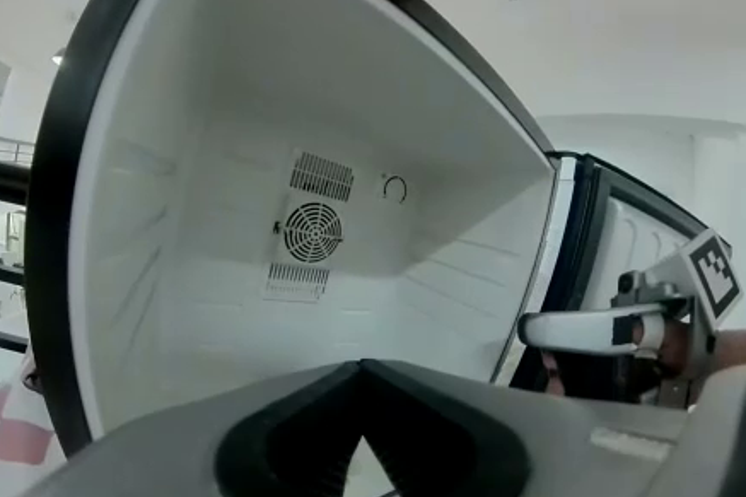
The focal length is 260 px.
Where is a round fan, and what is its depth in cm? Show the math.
Location: (309, 233)
Edges: (313, 202), (313, 262)
Size in pixels = 262 - 202 = 60 px
Physical size ≈ 8.5 cm
Distance from the camera = focal length · physical size / size in pixels = 260 · 8.5 / 60 = 36.8 cm
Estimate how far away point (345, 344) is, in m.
0.432
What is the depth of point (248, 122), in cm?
28.6
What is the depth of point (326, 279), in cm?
38.8
